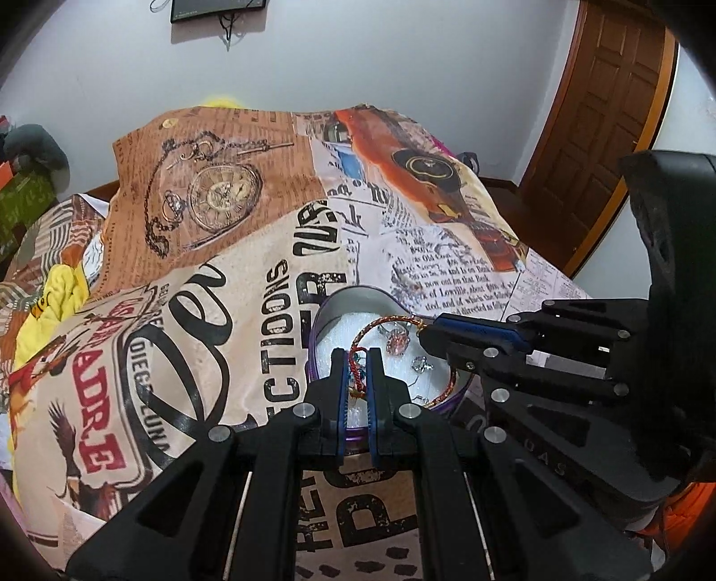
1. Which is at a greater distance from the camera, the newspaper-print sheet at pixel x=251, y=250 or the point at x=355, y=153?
the point at x=355, y=153
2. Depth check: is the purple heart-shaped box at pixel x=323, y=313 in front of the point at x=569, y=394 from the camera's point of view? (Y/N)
N
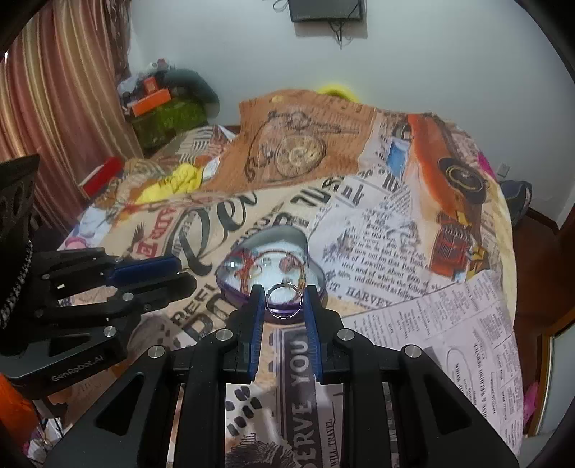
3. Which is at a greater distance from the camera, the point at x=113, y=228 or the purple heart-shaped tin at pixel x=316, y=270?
the point at x=113, y=228
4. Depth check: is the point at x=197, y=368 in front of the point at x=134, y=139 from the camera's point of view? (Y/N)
Y
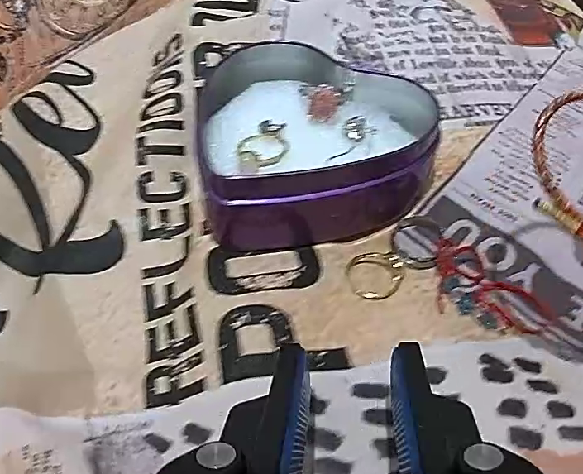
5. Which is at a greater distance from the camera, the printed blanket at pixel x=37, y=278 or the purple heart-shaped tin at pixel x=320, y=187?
the printed blanket
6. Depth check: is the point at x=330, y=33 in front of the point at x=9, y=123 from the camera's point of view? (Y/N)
N
